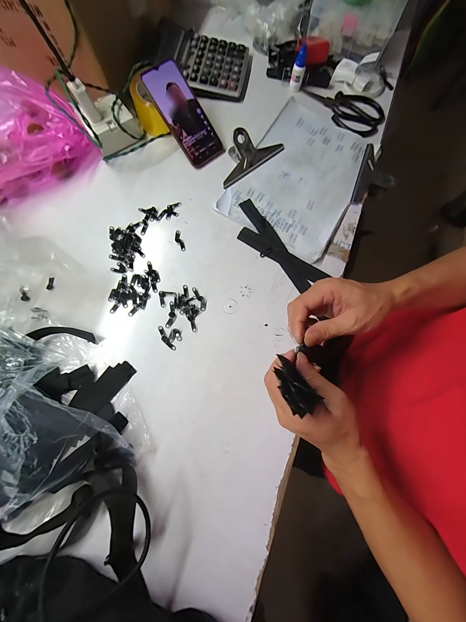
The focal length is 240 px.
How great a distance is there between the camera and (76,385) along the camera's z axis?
358 millimetres

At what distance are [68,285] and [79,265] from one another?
7.5 cm

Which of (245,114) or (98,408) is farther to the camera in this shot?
(245,114)

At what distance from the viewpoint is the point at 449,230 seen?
52.13 inches

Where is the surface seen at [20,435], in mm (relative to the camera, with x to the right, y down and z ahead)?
(-234, 137, 262)

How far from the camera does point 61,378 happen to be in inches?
14.01

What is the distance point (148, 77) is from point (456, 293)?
576 millimetres

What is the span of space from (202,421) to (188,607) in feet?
0.690

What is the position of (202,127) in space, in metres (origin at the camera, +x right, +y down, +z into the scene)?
(-0.058, -0.350, 0.453)

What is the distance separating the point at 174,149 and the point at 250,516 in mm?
616

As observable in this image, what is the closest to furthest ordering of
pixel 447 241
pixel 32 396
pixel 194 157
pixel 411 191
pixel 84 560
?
1. pixel 32 396
2. pixel 84 560
3. pixel 194 157
4. pixel 447 241
5. pixel 411 191

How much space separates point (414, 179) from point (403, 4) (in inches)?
53.29

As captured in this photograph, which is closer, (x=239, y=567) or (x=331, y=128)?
(x=239, y=567)

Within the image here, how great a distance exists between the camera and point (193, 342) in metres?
0.380

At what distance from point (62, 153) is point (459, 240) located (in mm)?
1799

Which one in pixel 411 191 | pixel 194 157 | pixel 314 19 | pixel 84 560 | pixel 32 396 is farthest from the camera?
pixel 411 191

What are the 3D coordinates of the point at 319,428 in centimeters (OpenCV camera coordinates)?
(8.7, 11.8, 23.9)

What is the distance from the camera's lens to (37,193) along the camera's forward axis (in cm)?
45.8

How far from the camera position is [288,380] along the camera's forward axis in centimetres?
21.7

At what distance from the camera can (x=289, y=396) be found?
0.704 ft

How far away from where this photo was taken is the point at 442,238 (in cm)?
136.1

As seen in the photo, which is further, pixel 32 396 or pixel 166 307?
pixel 166 307

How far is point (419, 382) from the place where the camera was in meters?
0.317
